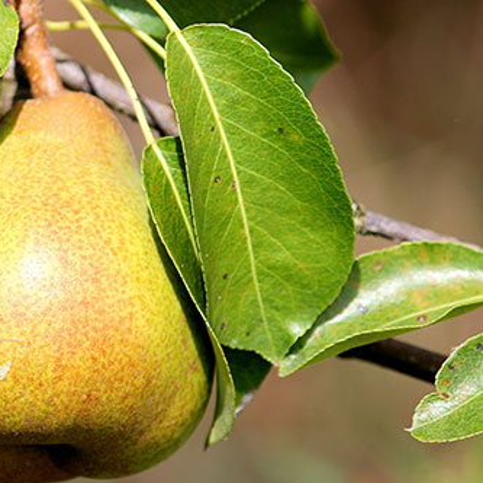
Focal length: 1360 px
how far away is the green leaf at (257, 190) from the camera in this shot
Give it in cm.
approximately 30.3 cm
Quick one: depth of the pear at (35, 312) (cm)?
approximately 29.1 cm
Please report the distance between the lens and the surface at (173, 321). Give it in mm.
approximately 307 mm
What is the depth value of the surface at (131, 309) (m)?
approximately 0.298 m
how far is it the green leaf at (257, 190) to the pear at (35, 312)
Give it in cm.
approximately 5.7 cm
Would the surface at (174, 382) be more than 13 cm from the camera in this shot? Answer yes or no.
yes
